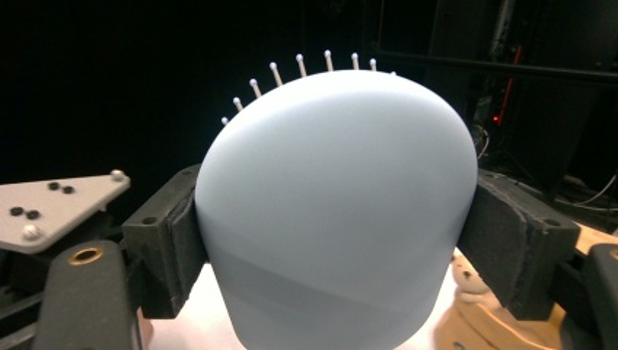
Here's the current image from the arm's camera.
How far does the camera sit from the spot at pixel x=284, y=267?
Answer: 0.08 metres.
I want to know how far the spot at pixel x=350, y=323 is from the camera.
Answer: 0.09 metres.
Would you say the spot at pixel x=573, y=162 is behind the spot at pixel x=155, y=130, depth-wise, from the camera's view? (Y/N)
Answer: Y.
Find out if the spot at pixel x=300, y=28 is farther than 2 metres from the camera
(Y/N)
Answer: N.
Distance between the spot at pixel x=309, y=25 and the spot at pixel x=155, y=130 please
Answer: 0.74 metres.
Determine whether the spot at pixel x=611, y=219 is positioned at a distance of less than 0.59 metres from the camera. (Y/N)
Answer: N.
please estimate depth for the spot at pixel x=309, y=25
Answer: 1.30 metres.
